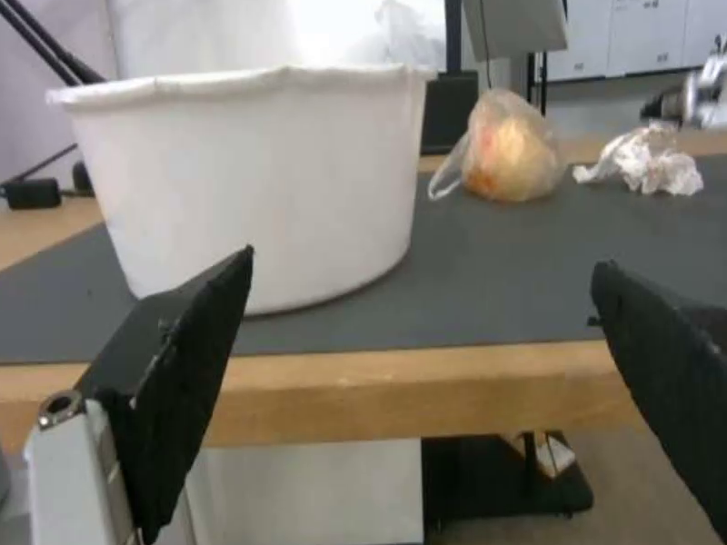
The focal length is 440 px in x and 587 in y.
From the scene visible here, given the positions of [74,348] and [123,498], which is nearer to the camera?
[123,498]

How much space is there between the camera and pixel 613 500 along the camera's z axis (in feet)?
3.865

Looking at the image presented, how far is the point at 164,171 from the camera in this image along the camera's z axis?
0.205m

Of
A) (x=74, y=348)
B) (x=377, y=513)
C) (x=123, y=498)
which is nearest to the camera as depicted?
(x=123, y=498)

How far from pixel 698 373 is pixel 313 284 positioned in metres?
0.175

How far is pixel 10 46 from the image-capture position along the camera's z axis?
2.549 ft

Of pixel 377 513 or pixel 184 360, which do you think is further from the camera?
pixel 377 513

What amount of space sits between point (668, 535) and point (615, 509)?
125mm

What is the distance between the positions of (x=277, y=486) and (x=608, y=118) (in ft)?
9.360

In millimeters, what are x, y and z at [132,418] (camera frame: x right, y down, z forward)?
(-39, 19, 76)

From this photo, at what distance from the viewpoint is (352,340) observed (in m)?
0.210

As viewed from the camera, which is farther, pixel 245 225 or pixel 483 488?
pixel 483 488

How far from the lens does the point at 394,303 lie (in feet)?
0.781

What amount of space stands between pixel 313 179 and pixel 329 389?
0.075 meters

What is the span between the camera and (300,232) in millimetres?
218

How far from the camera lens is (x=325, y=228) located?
0.222 metres

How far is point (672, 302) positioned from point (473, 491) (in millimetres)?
1175

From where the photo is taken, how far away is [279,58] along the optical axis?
82.6cm

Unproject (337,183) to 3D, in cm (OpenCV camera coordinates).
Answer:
(-1.2, -3.3, 21.7)

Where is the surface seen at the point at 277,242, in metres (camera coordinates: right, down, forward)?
(-0.041, -0.011, 0.216)

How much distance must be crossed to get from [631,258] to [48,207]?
59.0 centimetres

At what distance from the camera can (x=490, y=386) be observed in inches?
7.13

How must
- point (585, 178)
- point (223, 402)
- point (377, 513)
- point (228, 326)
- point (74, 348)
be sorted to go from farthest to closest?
point (377, 513)
point (585, 178)
point (74, 348)
point (223, 402)
point (228, 326)
